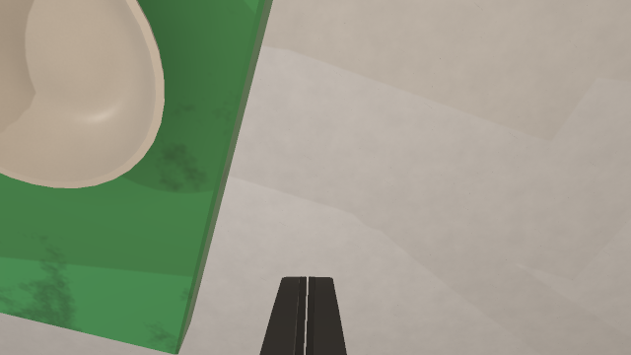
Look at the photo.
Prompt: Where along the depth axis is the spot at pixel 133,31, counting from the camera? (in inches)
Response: Roughly 5.6 inches.

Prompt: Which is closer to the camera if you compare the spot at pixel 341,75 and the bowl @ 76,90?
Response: Pretty sure it's the bowl @ 76,90.

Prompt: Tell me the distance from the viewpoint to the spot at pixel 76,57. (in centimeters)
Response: 15.2 centimeters from the camera.

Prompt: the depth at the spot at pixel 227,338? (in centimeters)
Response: About 140.2 centimeters from the camera.

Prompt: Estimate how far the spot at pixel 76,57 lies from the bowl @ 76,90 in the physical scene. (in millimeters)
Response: The distance is about 14 millimeters.

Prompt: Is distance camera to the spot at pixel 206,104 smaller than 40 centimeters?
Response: Yes

